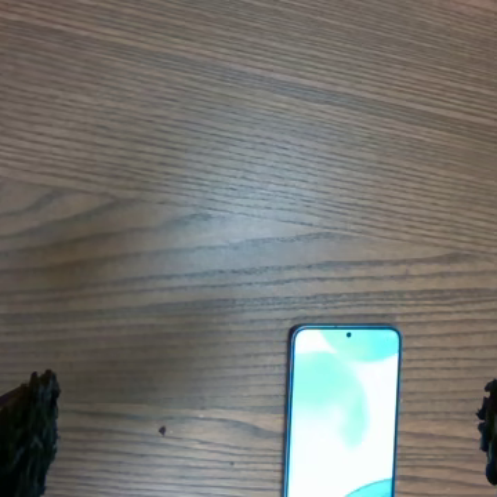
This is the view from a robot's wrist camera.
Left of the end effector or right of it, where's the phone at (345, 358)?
right
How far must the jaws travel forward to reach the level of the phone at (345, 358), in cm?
15.7 cm
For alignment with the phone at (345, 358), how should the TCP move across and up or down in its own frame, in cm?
right: 4.6 cm, down: 11.7 cm
